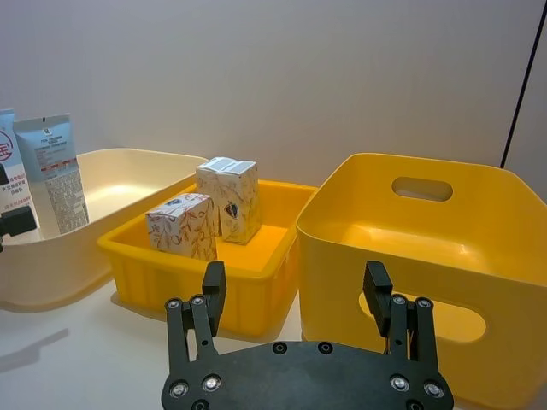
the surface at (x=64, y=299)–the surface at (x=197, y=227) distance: 15.8 cm
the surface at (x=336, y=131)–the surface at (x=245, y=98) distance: 15.2 cm
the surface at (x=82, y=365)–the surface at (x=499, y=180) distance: 49.3 cm
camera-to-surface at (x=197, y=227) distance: 32.7 cm
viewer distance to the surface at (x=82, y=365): 27.5 cm
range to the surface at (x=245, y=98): 52.6 cm
